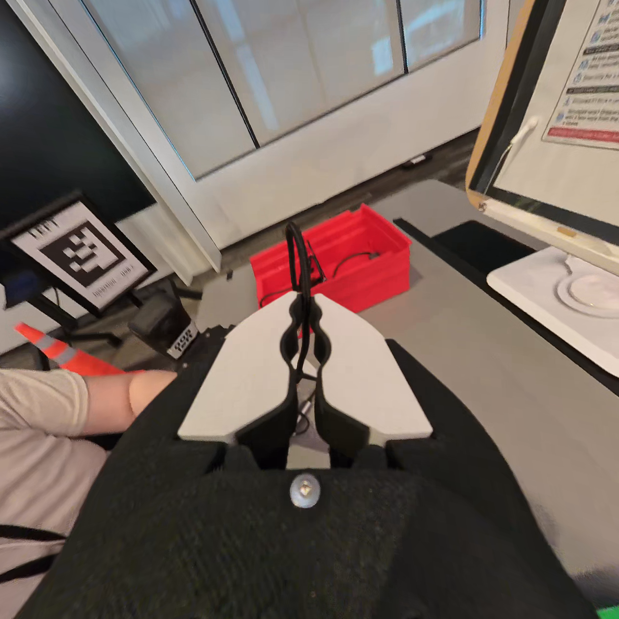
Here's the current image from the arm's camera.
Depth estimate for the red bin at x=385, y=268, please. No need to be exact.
~43 centimeters

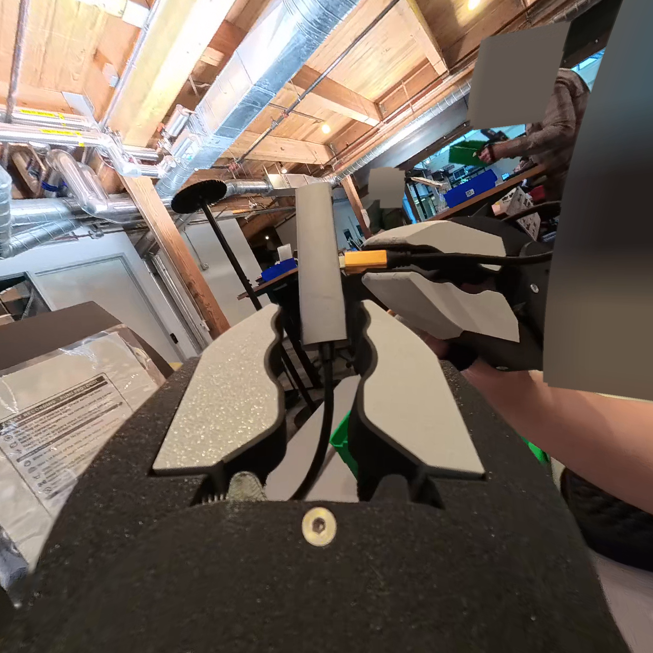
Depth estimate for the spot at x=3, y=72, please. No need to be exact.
~216 centimeters

